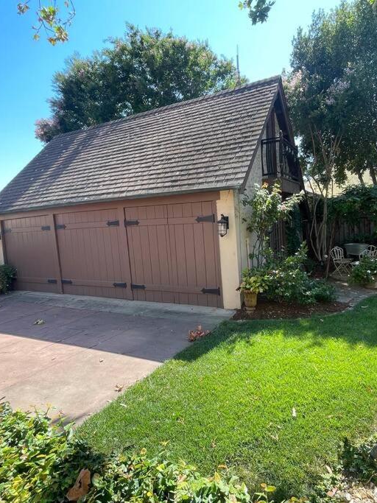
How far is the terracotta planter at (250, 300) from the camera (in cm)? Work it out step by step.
Edge pixels: (250, 290), (250, 311)
Real size ≈ 39.8 cm
Size in pixels = 311 - 290 = 21 px
Focal length ≈ 320 px
Depth = focal length · real size / size in pixels = 320 · 39.8 / 21 = 606.5 cm
